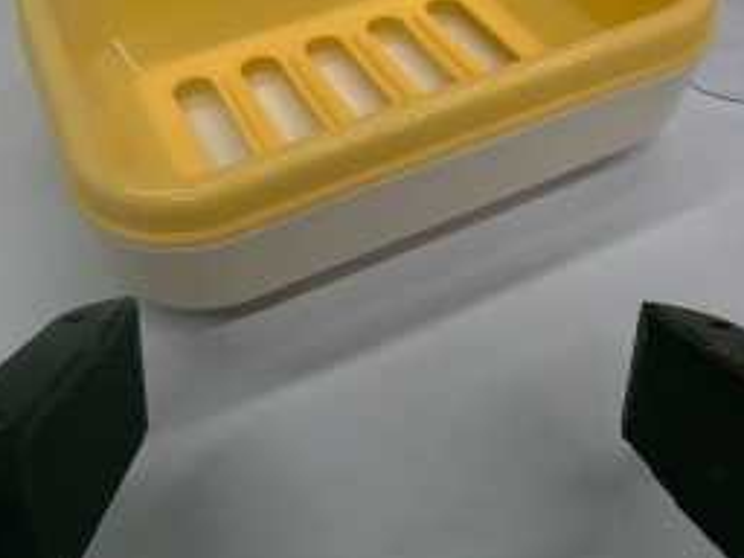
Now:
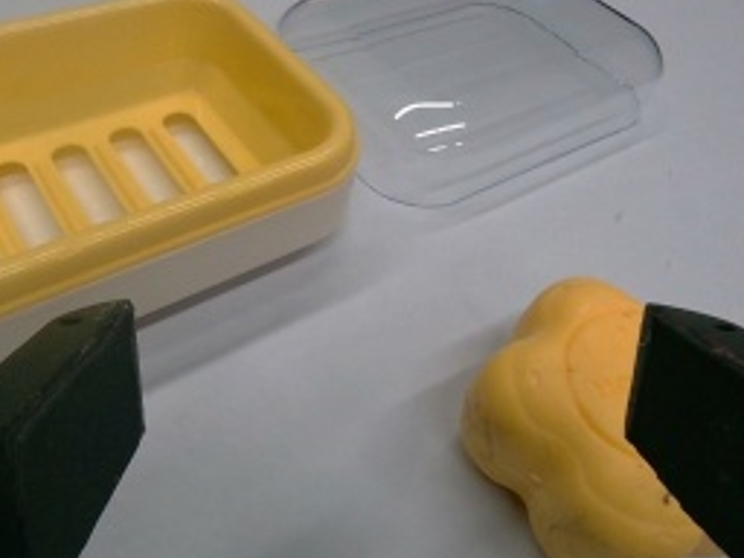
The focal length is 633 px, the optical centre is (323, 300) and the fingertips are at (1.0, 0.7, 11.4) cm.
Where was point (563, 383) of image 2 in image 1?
out of view
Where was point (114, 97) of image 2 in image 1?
out of view
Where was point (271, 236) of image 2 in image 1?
[581, 135]
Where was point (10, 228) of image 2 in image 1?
[268, 125]
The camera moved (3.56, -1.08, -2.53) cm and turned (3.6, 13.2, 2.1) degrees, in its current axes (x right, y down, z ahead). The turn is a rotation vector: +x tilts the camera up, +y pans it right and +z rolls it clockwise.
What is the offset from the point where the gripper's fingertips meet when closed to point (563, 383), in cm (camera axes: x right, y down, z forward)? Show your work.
Same point in image 1: out of view, so can't triangulate
Estimated depth ≈ 12.4 cm
Right of the camera = (x − centre x) × depth / focal length = (563 − 323) × 12.4 / 633 = 4.7 cm
Down from the camera = (y − centre y) × depth / focal length = (383 − 300) × 12.4 / 633 = 1.6 cm
Offset = (right, down, depth) − fingertips = (4.7, 1.6, 12.4) − (1.0, 0.7, 11.4) = (3.7, 0.9, 1.0) cm
Is that point where the fingertips would close? maybe
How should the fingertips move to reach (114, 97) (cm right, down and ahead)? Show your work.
Same point in image 1: out of view, so can't triangulate
Estimated depth ≈ 19.5 cm
Right of the camera = (x − centre x) × depth / focal length = (114 − 323) × 19.5 / 633 = -6.4 cm
Down from the camera = (y − centre y) × depth / focal length = (97 − 300) × 19.5 / 633 = -6.3 cm
Offset = (right, down, depth) − fingertips = (-6.4, -6.3, 19.5) − (1.0, 0.7, 11.4) = (-7.4, -7.0, 8.1) cm
Is that point where the fingertips would close? no
